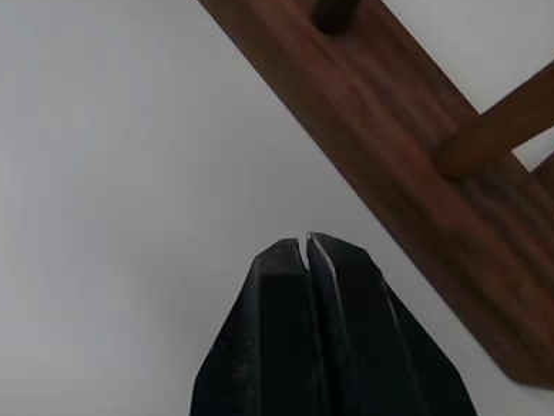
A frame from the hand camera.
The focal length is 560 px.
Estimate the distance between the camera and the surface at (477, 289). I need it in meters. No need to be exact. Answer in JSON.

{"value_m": 0.12}

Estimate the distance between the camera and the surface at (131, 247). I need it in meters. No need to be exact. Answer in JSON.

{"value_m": 0.12}

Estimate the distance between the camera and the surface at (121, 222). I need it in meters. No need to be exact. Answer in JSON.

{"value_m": 0.12}

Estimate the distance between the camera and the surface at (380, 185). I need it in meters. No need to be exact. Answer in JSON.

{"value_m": 0.13}

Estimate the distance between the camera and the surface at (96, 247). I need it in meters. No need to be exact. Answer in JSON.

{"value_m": 0.12}

